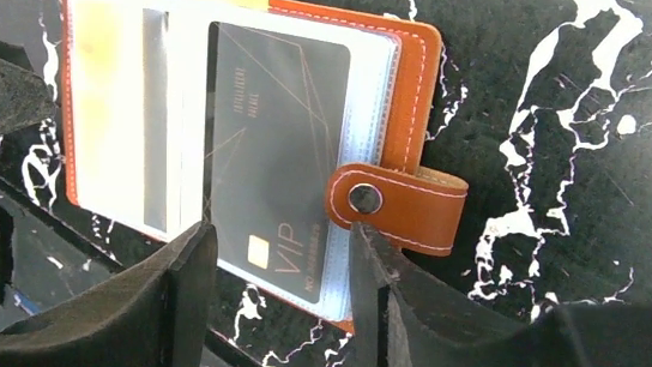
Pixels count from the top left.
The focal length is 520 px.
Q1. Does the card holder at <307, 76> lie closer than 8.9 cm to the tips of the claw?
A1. yes

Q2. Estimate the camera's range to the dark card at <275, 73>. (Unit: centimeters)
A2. Estimated at 16 cm.

